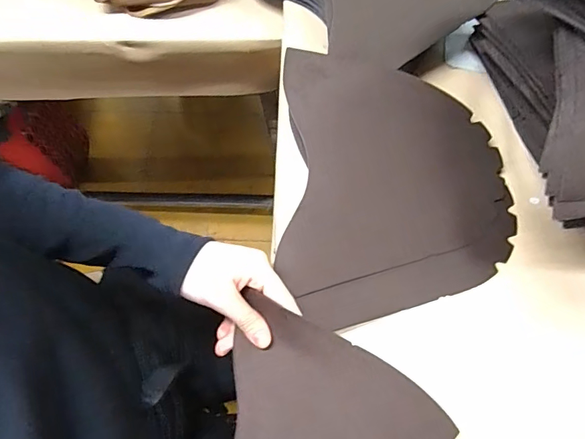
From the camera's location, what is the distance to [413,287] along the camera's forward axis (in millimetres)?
385

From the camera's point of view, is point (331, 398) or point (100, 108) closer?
point (331, 398)

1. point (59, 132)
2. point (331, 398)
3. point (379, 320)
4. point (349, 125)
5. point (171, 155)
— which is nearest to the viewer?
point (331, 398)

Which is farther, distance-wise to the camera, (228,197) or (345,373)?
(228,197)

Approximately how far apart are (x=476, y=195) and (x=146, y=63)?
1.412 feet

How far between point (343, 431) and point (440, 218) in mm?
205

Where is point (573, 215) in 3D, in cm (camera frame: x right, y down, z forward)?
(20.5, -0.3, 31.3)

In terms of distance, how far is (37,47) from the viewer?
52.7 cm

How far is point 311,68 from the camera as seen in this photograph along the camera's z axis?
42.9cm

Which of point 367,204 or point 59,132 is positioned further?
point 59,132

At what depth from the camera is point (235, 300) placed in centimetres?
34.5

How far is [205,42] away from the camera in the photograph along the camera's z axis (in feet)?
1.703

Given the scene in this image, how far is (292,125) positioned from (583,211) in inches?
10.19

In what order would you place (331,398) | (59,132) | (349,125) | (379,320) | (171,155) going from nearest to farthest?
(331,398) → (379,320) → (349,125) → (59,132) → (171,155)

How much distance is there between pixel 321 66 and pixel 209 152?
2.723ft

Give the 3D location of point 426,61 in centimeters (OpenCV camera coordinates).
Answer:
(14.2, -16.8, 45.4)

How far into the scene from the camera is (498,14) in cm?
41.6

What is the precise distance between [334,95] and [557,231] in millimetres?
245

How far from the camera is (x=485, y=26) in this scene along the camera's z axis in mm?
421

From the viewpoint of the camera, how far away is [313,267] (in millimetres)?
389

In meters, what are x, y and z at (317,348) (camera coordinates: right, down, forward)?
(0.020, 0.103, 0.340)

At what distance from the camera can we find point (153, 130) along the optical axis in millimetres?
1242

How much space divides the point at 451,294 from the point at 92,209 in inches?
12.53
